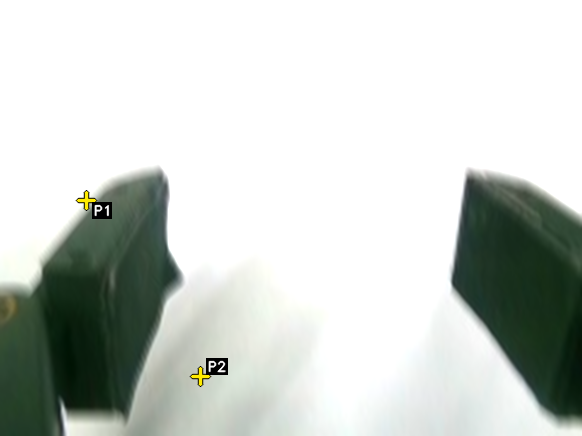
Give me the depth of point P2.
Estimated at 12.2 centimetres.
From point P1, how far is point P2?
They're about 5.3 centimetres apart.
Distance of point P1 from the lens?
Around 13.2 centimetres.
